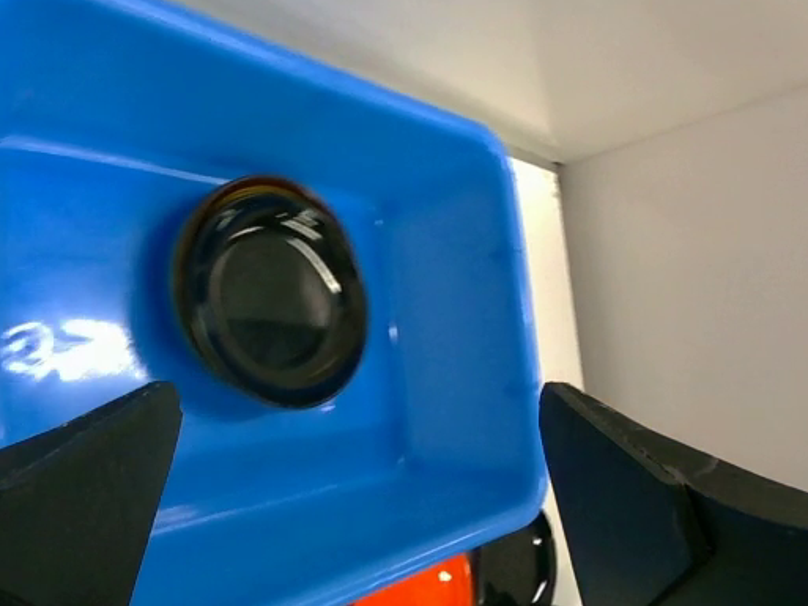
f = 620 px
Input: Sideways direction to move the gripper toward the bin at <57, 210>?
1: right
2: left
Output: 2
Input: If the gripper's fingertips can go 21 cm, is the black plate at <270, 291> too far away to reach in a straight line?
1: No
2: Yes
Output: 2
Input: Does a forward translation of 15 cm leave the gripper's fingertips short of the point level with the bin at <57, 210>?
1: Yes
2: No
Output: 1
